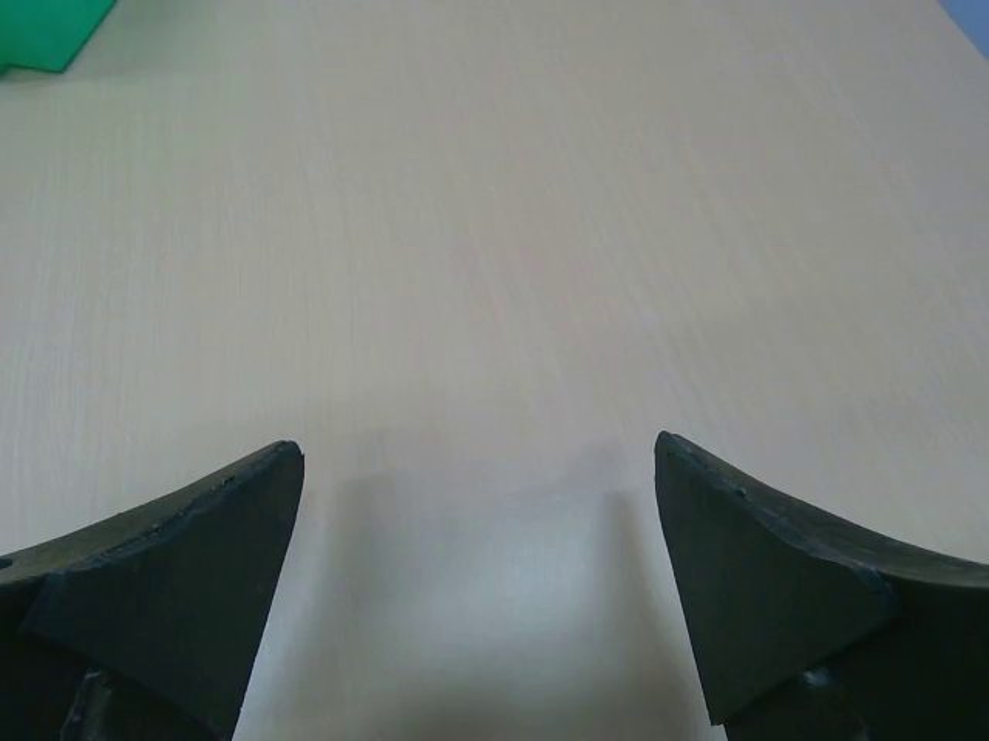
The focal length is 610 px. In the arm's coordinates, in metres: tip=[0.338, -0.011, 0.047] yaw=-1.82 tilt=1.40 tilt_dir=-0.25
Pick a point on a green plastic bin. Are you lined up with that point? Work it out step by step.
Green plastic bin: pixel (42, 31)
Where the gripper would land if lowered straight down: (479, 492)
Offset right in the image ≈ -0.169 m
Offset up in the image ≈ 0.173 m
Image right, in the arm's axes = (cos(yaw), sin(yaw)) = (cos(-1.82), sin(-1.82)) = (-0.247, -0.969)
Image up, in the arm's axes = (-sin(yaw), cos(yaw)) = (0.969, -0.247)
Move = offset right * image right + offset up * image up = -0.169 * (-0.247, -0.969) + 0.173 * (0.969, -0.247) = (0.209, 0.121) m
Goal = tip + move = (0.338, -0.011) + (0.209, 0.121) = (0.547, 0.110) m
Distance to move = sqrt(0.209^2 + 0.121^2) = 0.241 m
Lined up (within 0.02 m)? 0.241 >= 0.02, so no
